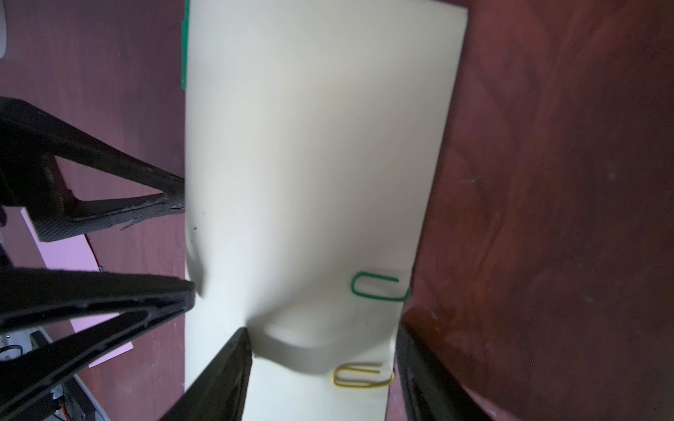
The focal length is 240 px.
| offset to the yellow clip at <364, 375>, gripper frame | right by 1.7 cm, then down by 2.1 cm, then back by 0.0 cm |
